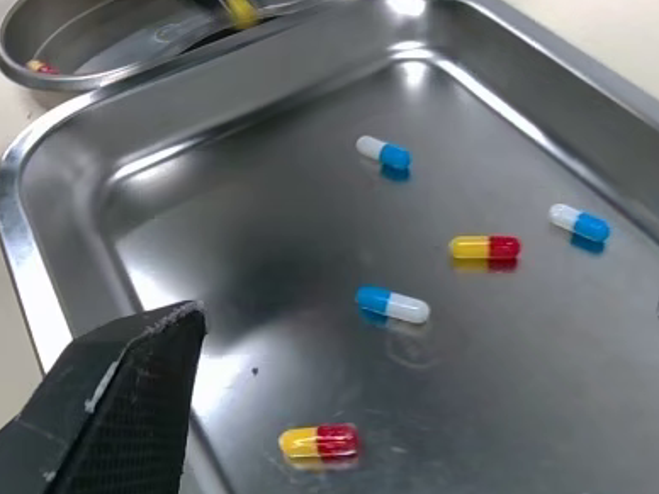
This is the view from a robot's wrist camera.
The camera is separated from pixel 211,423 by nineteen centimetres.
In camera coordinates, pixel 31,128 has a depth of twenty-five centimetres.
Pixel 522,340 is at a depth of nineteen centimetres.
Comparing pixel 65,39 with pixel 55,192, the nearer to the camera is pixel 55,192.
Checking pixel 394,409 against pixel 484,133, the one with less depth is pixel 394,409.
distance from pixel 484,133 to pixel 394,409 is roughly twelve centimetres
